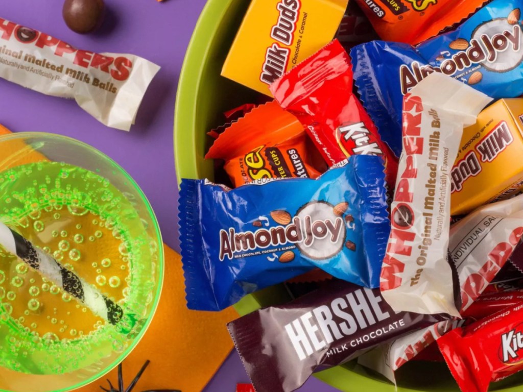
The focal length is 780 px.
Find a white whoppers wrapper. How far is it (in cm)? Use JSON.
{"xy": [426, 196], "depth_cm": 27.2}
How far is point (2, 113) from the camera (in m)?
0.353
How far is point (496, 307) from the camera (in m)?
0.306
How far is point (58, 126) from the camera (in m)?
0.353
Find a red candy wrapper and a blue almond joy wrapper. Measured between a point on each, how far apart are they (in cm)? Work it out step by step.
Red candy wrapper: at (331, 108), depth ~ 29.7 cm
Blue almond joy wrapper: at (283, 232), depth ~ 29.1 cm
Gap in the image plane ~ 5.0 cm
Depth gap = 29.7 - 29.1 = 0.6 cm
Distance = sqrt(gap in the image plane**2 + depth gap**2) = sqrt(5.0**2 + 0.6**2) = 5.0 cm
